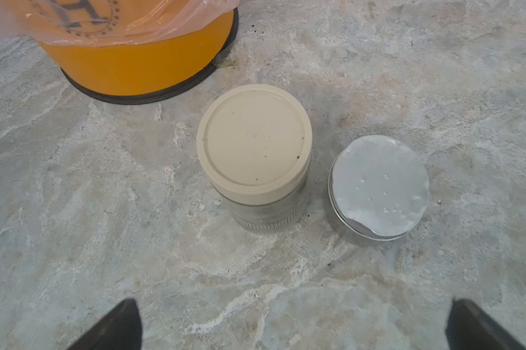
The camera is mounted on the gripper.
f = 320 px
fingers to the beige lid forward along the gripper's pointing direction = 14 cm
